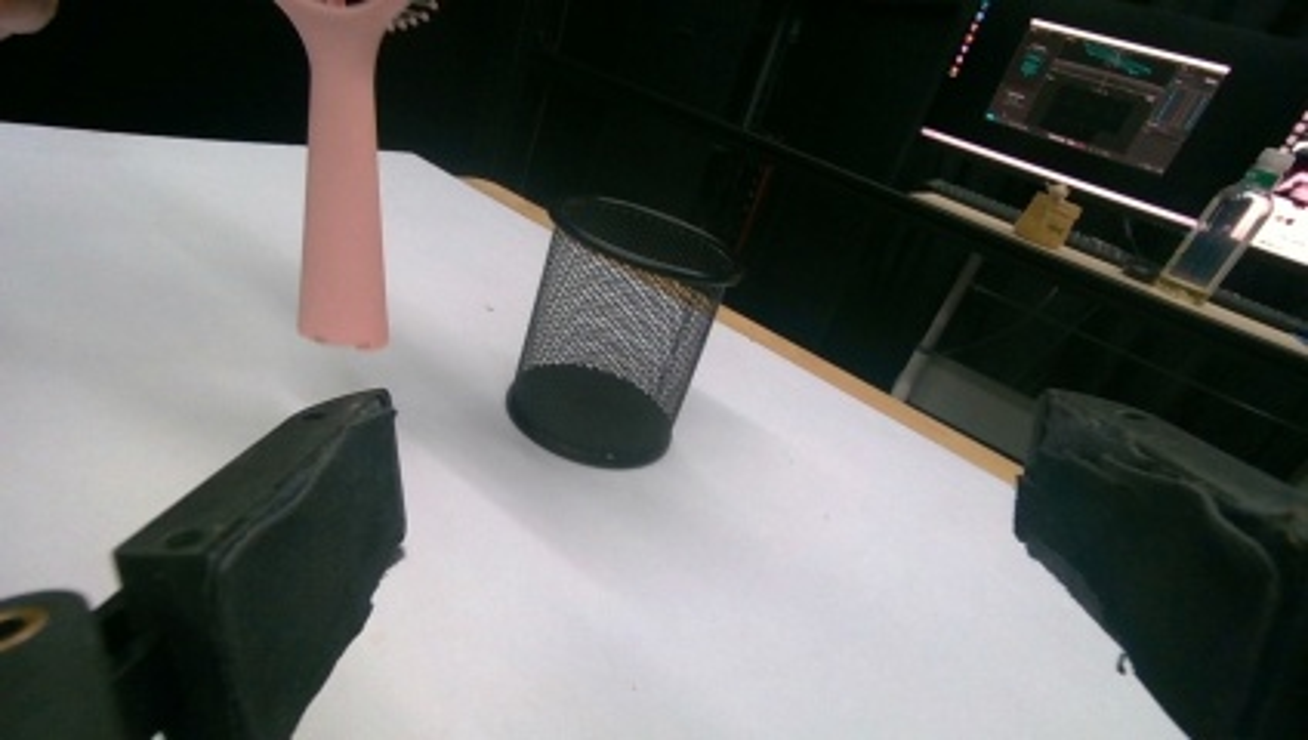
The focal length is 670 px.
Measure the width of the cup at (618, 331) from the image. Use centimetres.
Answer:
Probably around 8 centimetres.
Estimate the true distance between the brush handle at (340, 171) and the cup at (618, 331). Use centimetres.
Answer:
That's roughly 11 centimetres.
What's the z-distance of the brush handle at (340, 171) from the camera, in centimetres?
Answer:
Depth: 22 centimetres.
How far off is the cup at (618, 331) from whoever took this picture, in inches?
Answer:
Looks like 11 inches.
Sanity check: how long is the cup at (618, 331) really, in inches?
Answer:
Approximately 5 inches.
